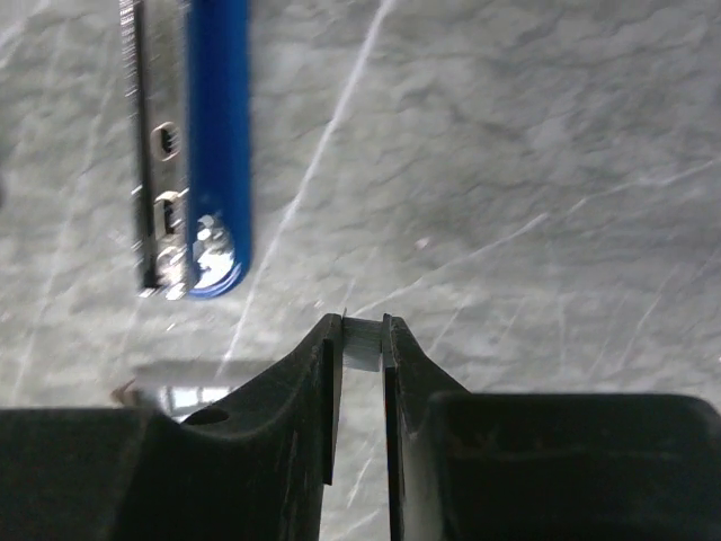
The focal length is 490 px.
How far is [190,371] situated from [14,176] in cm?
9.9

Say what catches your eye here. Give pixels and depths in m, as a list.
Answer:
- blue stapler (216, 148): 0.167 m
- staples (364, 344): 0.150 m

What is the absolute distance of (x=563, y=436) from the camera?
0.108ft

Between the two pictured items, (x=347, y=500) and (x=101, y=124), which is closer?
(x=101, y=124)

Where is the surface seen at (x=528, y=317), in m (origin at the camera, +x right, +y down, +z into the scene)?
(0.067, 0.019, 0.192)

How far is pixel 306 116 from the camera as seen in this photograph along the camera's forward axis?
0.562 feet

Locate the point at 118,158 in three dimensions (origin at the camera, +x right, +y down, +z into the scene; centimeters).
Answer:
(-8.8, -4.1, 18.1)

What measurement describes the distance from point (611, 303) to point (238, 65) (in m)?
0.163

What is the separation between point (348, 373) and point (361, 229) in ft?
0.206

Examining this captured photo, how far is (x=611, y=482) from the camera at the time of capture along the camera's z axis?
0.031 metres

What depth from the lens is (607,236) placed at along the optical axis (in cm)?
17.9

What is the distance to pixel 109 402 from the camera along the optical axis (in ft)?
0.716

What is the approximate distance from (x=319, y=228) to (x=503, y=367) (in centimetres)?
9.5

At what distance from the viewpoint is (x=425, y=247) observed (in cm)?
18.5

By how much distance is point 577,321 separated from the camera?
191 mm

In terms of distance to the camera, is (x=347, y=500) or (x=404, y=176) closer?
(x=404, y=176)

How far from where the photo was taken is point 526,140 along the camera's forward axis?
16.9 cm

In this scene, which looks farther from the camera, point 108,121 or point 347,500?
point 347,500
